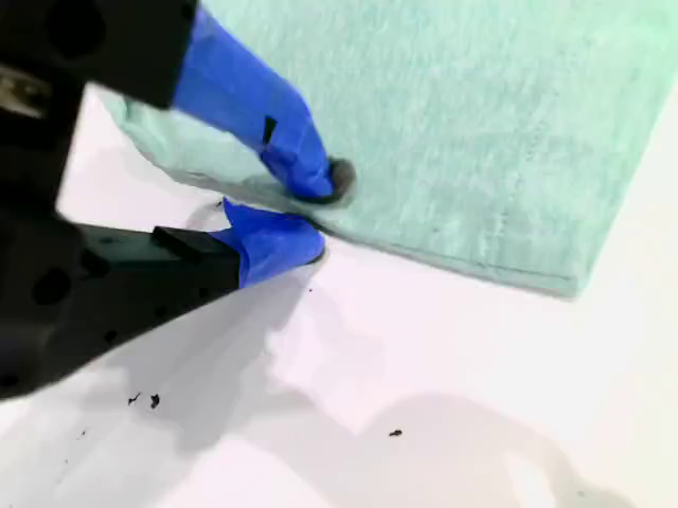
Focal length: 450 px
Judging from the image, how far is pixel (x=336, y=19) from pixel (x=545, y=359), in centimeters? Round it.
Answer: 14 centimeters.
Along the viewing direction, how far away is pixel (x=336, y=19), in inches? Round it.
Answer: 7 inches.
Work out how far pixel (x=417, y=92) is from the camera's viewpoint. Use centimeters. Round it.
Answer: 15 centimeters.
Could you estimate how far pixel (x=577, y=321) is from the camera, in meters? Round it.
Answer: 0.12 meters.
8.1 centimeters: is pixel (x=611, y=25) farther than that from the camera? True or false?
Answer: True.
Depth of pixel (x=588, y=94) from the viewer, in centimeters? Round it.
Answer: 13 centimeters.
